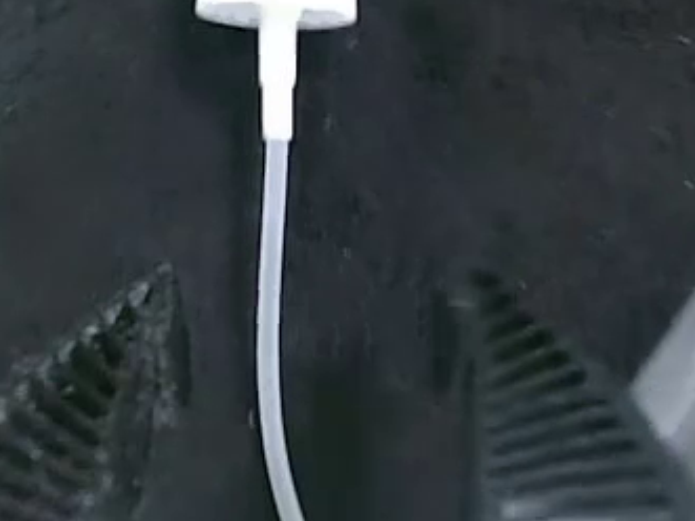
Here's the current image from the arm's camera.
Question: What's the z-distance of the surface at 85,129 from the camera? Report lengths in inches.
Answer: That's 6 in.

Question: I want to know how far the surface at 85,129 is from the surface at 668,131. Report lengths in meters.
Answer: roughly 0.09 m

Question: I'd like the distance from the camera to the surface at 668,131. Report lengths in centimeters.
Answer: About 16 cm.

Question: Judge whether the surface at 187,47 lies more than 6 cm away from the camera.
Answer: Yes

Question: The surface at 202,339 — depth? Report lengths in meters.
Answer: It's 0.15 m away.

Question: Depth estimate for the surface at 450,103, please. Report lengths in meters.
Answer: It's roughly 0.15 m from the lens.

